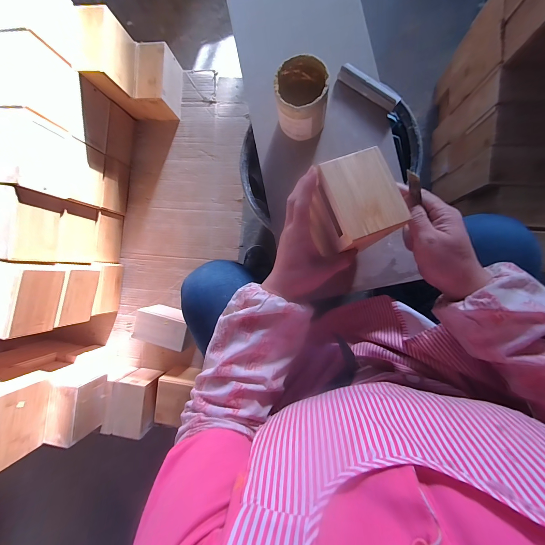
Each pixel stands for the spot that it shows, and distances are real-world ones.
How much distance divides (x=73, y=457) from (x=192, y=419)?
1.297m

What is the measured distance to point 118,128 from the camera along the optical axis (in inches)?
28.49

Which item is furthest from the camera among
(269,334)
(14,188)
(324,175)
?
(14,188)

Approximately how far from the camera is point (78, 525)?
3.886 feet

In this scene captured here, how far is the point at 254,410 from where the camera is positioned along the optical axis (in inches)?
13.20

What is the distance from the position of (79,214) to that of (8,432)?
19.19 inches

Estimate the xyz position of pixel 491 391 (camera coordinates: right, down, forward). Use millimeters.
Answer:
(296, 162, 355)

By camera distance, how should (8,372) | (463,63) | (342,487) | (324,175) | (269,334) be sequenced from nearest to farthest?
(342,487) < (324,175) < (269,334) < (8,372) < (463,63)

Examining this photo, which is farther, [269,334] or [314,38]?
[314,38]

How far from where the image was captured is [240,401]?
33.3 centimetres

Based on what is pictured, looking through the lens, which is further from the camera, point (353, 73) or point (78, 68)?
point (78, 68)

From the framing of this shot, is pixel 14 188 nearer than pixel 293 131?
No

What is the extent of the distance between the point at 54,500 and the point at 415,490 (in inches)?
64.39

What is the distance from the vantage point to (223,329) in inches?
13.86

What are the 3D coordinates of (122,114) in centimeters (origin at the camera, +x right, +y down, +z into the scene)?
(-42.5, -44.6, 73.0)

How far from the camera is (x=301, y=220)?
321mm

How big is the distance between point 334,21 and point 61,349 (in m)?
1.049

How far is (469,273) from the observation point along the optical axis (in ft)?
0.962

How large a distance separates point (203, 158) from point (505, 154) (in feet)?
2.344

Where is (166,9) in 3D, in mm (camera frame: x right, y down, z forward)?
(-387, -955, 935)

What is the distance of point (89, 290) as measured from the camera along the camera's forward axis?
2.236ft

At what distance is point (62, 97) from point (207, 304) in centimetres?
62.8

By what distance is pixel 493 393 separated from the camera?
353 millimetres
